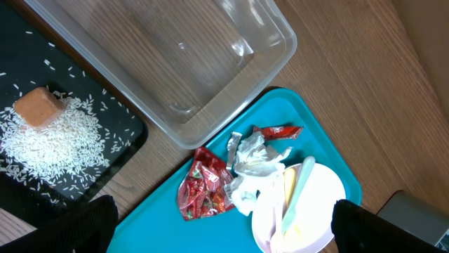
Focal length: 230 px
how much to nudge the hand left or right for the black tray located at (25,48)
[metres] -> 0.243 left
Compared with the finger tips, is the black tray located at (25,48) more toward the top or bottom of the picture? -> top
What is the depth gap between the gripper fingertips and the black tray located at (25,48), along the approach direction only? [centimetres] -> 21.8
